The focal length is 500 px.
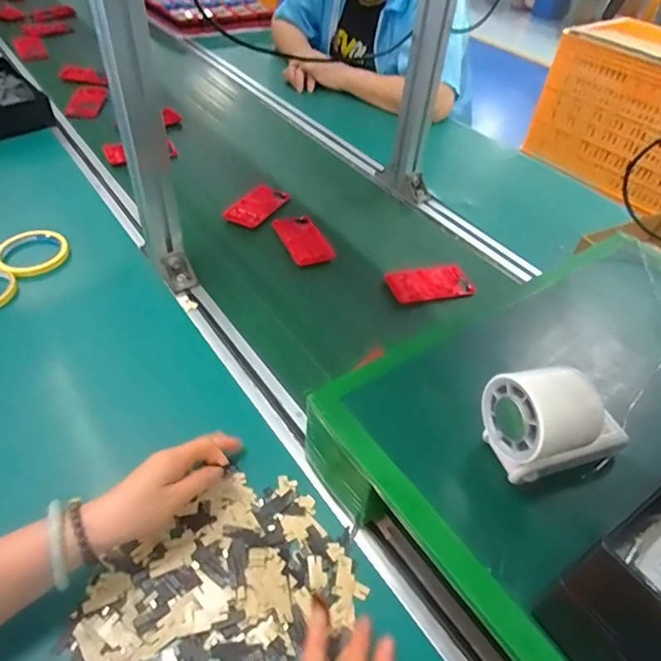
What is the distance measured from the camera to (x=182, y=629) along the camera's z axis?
39.8 cm

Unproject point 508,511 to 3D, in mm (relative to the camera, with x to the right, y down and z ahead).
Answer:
(133, 135, 376)

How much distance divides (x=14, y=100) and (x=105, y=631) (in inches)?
37.09

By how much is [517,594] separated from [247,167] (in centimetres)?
90.4

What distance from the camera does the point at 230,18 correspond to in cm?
138.5

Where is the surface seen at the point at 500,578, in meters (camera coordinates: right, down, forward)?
(0.116, 0.169, 0.343)

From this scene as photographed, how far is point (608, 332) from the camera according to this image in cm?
52.1

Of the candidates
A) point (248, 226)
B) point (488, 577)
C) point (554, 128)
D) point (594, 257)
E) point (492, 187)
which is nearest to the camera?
point (488, 577)

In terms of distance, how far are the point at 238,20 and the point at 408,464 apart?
143.6cm

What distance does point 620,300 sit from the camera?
1.819 feet

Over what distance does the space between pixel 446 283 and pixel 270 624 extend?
48.7 cm

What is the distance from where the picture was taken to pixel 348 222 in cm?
93.6

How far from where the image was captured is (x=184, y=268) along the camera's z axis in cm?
67.4

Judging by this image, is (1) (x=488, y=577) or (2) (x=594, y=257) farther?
(2) (x=594, y=257)

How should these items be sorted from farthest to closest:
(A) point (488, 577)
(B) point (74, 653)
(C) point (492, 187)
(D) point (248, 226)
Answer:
(C) point (492, 187), (D) point (248, 226), (B) point (74, 653), (A) point (488, 577)

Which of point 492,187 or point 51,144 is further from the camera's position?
point 492,187

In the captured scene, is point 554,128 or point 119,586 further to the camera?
point 554,128

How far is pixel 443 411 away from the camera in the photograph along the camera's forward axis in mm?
441

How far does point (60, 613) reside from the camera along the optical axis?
40.1cm

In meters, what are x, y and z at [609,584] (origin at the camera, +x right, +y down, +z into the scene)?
(0.179, 0.163, 0.322)

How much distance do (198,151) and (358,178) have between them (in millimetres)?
347

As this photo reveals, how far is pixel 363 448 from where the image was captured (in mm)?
409

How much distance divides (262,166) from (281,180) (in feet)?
0.185
